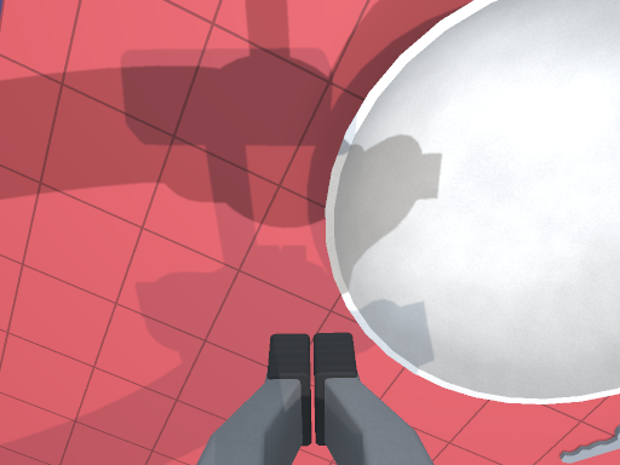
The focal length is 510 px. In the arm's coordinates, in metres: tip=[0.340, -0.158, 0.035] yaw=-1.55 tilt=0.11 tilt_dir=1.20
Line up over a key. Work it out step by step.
Key: pixel (592, 449)
Spot straight below the gripper: (331, 213)
Offset right in the picture ~ 0.143 m
Offset up in the picture ~ -0.137 m
Picture right, in the arm's axes = (cos(yaw), sin(yaw)) = (cos(-1.55), sin(-1.55)) = (0.021, -1.000)
Picture up, in the arm's axes = (-sin(yaw), cos(yaw)) = (1.000, 0.021)
Move = offset right * picture right + offset up * picture up = 0.143 * (0.021, -1.000) + (-0.137) * (1.000, 0.021) = (-0.134, -0.146) m
New position = tip + move = (0.340, -0.158) + (-0.134, -0.146) = (0.206, -0.304) m
Distance to move = sqrt((-0.134)**2 + (-0.146)**2) = 0.198 m
Lined up already (within 0.02 m)? 0.198 >= 0.02, so no
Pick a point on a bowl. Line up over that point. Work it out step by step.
Bowl: pixel (491, 204)
Spot straight below the gripper: (331, 213)
Offset right in the picture ~ 0.067 m
Offset up in the picture ~ 0.009 m
Picture right, in the arm's axes = (cos(yaw), sin(yaw)) = (cos(-1.55), sin(-1.55)) = (0.021, -1.000)
Picture up, in the arm's axes = (-sin(yaw), cos(yaw)) = (1.000, 0.021)
Move = offset right * picture right + offset up * picture up = 0.067 * (0.021, -1.000) + 0.009 * (1.000, 0.021) = (0.010, -0.067) m
New position = tip + move = (0.340, -0.158) + (0.010, -0.067) = (0.350, -0.225) m
Distance to move = sqrt(0.010**2 + (-0.067)**2) = 0.068 m
Lined up already (within 0.02 m)? 0.068 >= 0.02, so no
